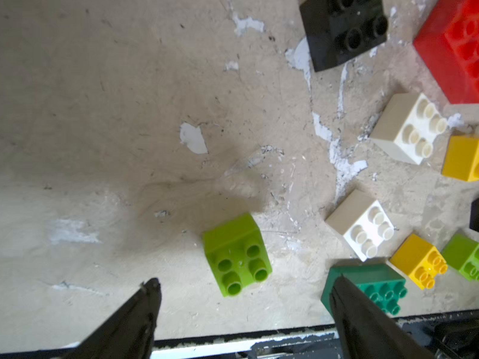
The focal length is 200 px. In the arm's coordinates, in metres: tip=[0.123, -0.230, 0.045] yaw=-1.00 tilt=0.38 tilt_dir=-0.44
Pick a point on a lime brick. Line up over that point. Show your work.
Lime brick: at (235, 253)
Going straight down, the gripper lands at: (241, 267)
Error right in the image ≈ -0.002 m
Error up in the image ≈ 0.007 m
Image right, in the arm's axes = (cos(yaw), sin(yaw)) = (cos(-1.00), sin(-1.00)) = (0.540, -0.841)
Image up, in the arm's axes = (-sin(yaw), cos(yaw)) = (0.841, 0.540)
Move = error right · image right + error up · image up = -0.002 · (0.540, -0.841) + 0.007 · (0.841, 0.540) = (0.005, 0.005) m
New position = tip + move = (0.123, -0.230) + (0.005, 0.005) = (0.128, -0.225) m
Distance to move = √(0.005² + 0.005²) = 0.007 m
Already lined up (within 0.02 m)? 0.007 < 0.02, so yes
